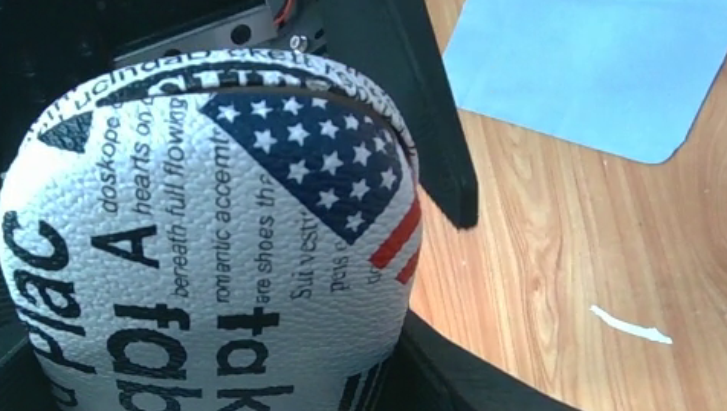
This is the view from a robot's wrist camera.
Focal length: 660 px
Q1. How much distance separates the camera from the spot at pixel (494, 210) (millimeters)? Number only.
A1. 351

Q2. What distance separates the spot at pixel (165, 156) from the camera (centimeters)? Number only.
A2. 7.4

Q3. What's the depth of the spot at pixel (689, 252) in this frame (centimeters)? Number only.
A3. 28.7

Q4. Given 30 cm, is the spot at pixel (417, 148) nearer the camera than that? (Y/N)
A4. Y.

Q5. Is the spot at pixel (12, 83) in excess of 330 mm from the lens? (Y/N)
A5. N.

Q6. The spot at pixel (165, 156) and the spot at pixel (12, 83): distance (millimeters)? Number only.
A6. 99

